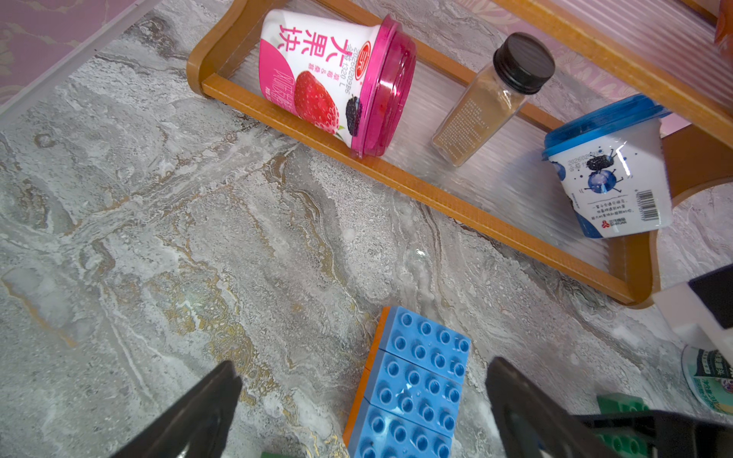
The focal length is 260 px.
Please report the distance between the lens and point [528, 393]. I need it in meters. 0.074 m
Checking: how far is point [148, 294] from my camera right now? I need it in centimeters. 19.0 cm
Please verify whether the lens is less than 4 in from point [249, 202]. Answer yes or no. No
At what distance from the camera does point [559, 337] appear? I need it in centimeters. 26.3 cm
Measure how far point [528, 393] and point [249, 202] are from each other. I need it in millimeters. 224 mm
